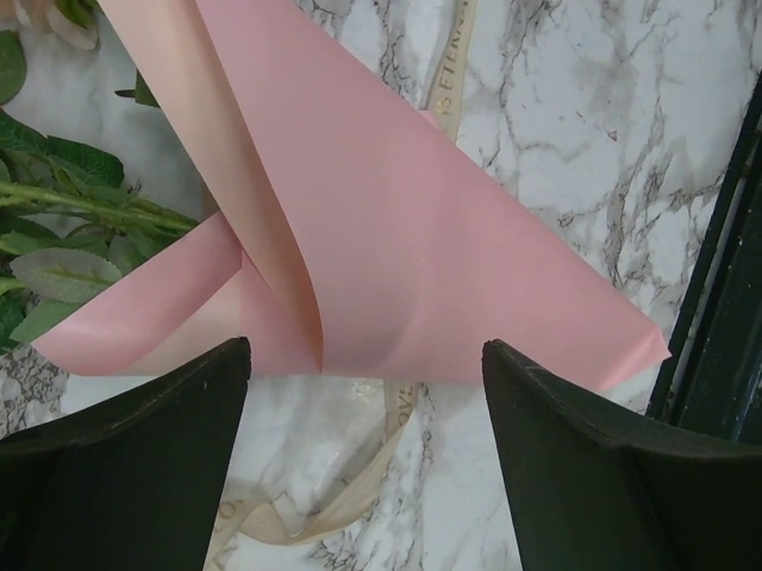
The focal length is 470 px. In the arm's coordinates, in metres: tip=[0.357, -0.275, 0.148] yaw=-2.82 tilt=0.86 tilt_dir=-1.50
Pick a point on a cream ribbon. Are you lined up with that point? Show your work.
Cream ribbon: pixel (253, 518)
Going straight down, the gripper lands at: (344, 335)
Gap right in the image ≈ -0.038 m
Gap up in the image ≈ -0.121 m
Image right, in the arm's axes = (cos(yaw), sin(yaw)) = (cos(-2.82), sin(-2.82)) = (-0.949, -0.316)
Image up, in the arm's axes = (-sin(yaw), cos(yaw)) = (0.316, -0.949)
Move = gap right × image right + gap up × image up = -0.038 × (-0.949, -0.316) + (-0.121) × (0.316, -0.949) = (-0.002, 0.127) m
Target = tip + move = (0.357, -0.275) + (-0.002, 0.127) = (0.355, -0.148) m
Distance to move = √((-0.002)² + 0.127²) = 0.127 m
Lined up (within 0.02 m)? 0.127 ≥ 0.02, so no
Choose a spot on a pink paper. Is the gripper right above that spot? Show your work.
Pink paper: pixel (422, 262)
Going straight down, the gripper lands at: (344, 335)
Gap right in the image ≈ 0.034 m
Gap up in the image ≈ 0.029 m
Image right, in the arm's axes = (cos(yaw), sin(yaw)) = (cos(-2.82), sin(-2.82)) = (-0.949, -0.316)
Image up, in the arm's axes = (-sin(yaw), cos(yaw)) = (0.316, -0.949)
Move = gap right × image right + gap up × image up = 0.034 × (-0.949, -0.316) + 0.029 × (0.316, -0.949) = (-0.023, -0.038) m
Target = tip + move = (0.357, -0.275) + (-0.023, -0.038) = (0.334, -0.313) m
Distance to move = √((-0.023)² + (-0.038)²) = 0.044 m
Lined up (within 0.02 m)? 0.044 ≥ 0.02, so no
